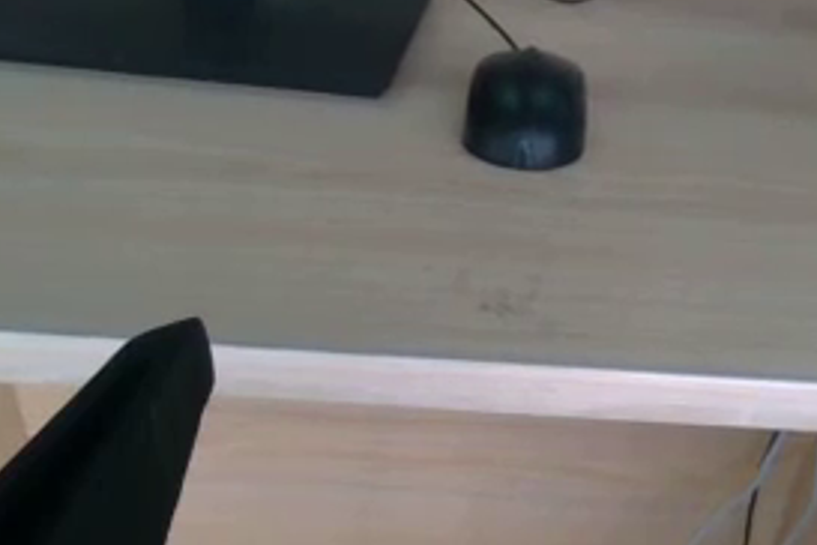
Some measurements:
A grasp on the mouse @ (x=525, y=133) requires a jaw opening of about 4.7 centimetres.
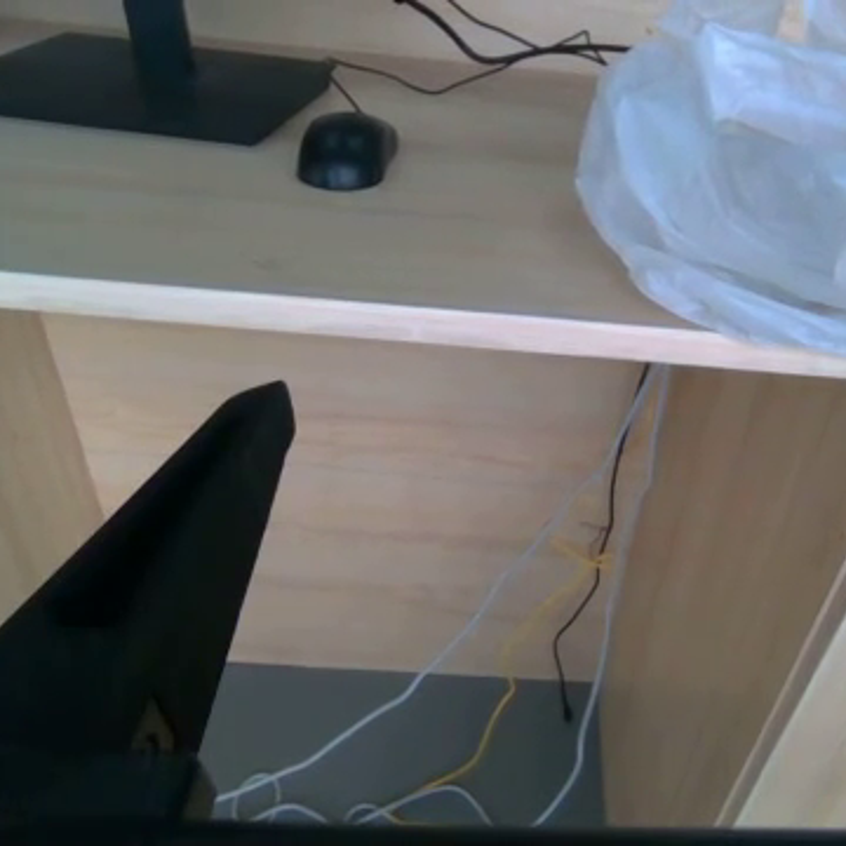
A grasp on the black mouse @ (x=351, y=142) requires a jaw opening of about 5.7 centimetres.
